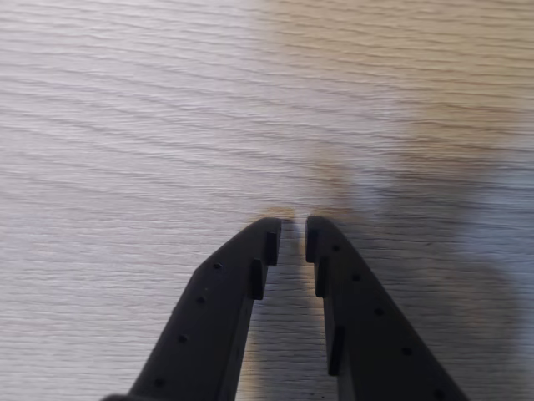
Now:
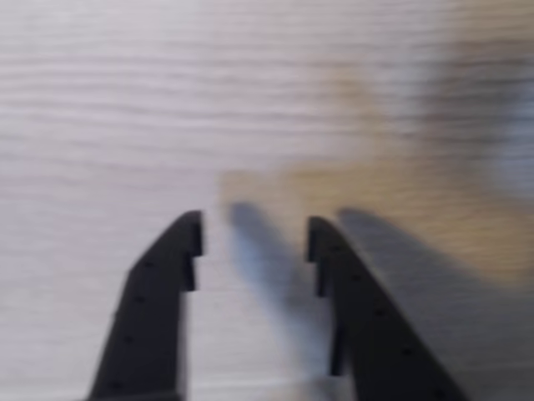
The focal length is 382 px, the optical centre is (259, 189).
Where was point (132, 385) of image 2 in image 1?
on the gripper
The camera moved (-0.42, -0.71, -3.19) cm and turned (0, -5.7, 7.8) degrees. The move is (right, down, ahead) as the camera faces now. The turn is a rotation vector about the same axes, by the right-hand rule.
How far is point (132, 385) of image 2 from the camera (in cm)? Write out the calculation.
In image 1: it moves with the camera, so can't triangulate
Depth by eye ≈ 6.2 cm
